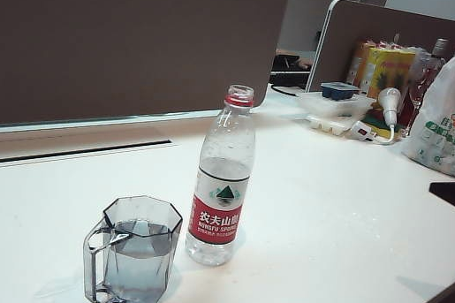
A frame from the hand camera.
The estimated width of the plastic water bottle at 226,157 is six centimetres.
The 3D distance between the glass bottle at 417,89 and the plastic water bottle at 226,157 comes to one hundred eight centimetres.
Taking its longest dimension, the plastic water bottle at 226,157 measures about twenty-three centimetres.
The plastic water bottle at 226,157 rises twenty-two centimetres from the work surface.
